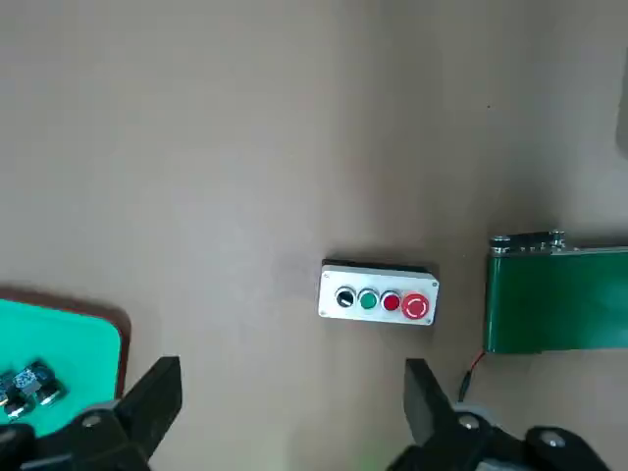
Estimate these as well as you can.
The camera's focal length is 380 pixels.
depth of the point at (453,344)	64.1 centimeters
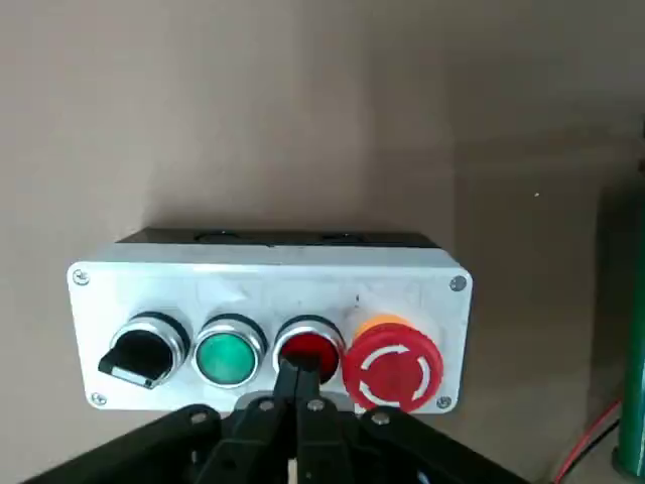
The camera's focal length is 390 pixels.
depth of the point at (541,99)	20.7 centimeters
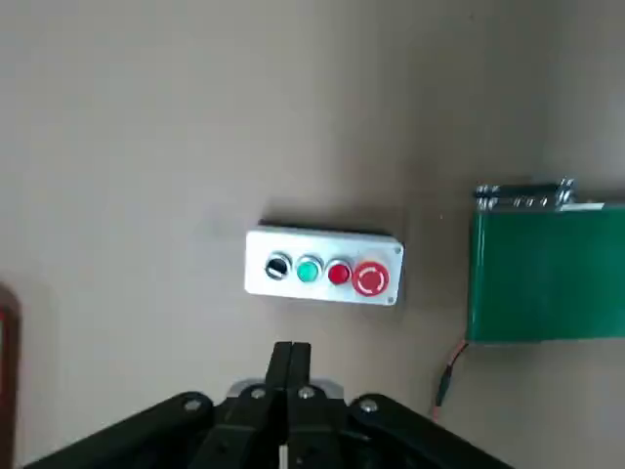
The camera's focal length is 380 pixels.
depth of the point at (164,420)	9.6 centimeters
